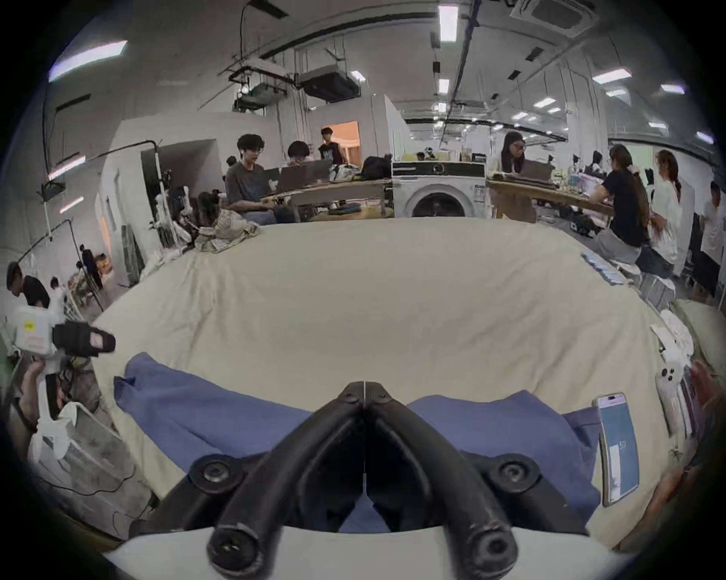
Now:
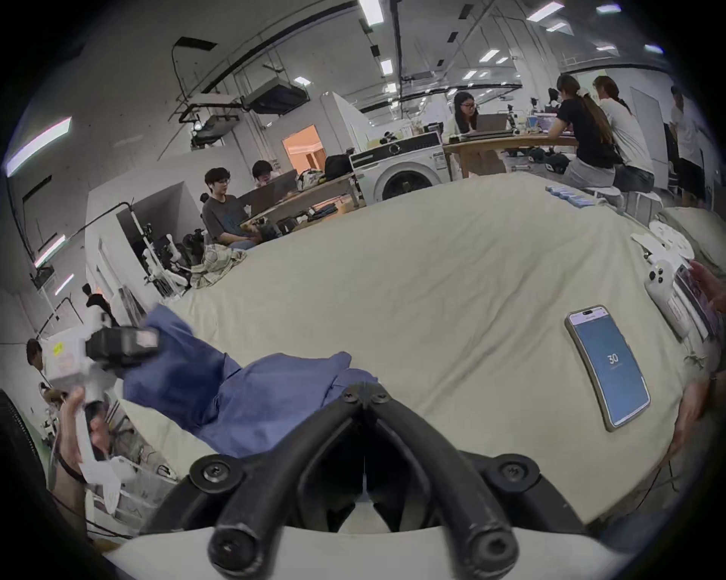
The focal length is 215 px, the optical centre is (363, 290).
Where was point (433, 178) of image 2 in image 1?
[468, 209]
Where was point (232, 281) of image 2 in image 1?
[240, 256]
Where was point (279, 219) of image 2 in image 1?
[301, 203]
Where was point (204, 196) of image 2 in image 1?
[232, 159]
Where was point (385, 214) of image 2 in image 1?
[417, 233]
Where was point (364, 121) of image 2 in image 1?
[406, 132]
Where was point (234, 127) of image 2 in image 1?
[279, 100]
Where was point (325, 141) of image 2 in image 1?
[363, 140]
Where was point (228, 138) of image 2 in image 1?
[270, 109]
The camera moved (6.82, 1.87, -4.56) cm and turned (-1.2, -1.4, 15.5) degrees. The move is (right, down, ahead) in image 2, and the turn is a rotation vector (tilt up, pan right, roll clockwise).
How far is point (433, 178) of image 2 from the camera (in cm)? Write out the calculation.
Same point in image 1: (468, 209)
Lens distortion: too large to triangulate
Depth by eye ≈ 119.9 cm
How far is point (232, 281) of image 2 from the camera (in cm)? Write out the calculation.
Same point in image 1: (240, 256)
Lens distortion: too large to triangulate
Depth by eye ≈ 78.1 cm
